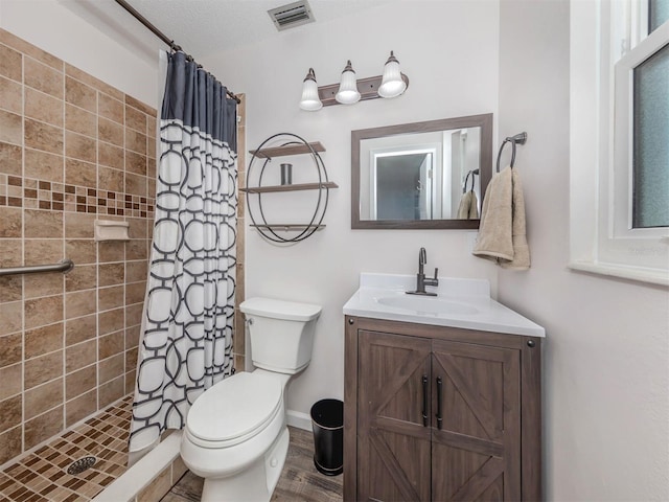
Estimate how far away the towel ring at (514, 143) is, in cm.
108.2
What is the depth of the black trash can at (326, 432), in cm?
129.0
